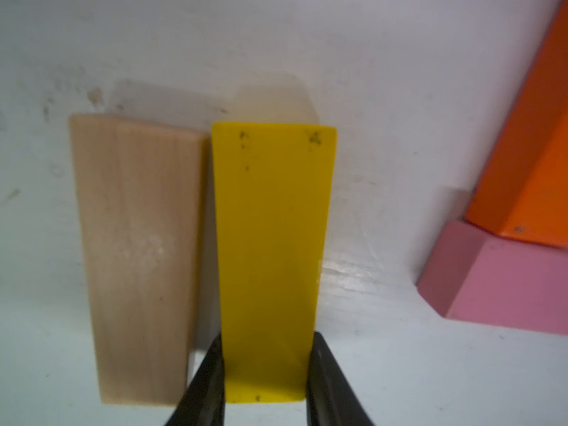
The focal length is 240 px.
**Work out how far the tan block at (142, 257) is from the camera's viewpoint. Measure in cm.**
Approx. 6.3 centimeters.

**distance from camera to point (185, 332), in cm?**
Approx. 7.2 centimeters.

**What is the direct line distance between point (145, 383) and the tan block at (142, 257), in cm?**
Approx. 4.4 centimeters.

